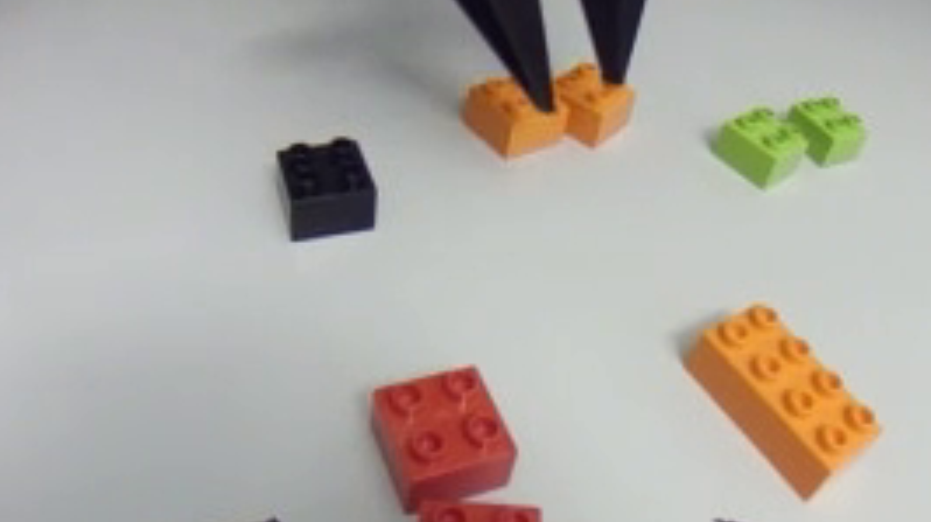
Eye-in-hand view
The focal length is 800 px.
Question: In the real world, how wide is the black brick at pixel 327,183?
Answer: 31 millimetres

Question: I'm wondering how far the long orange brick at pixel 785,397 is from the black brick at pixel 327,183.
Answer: 171 millimetres

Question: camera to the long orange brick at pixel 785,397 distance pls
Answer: 243 millimetres

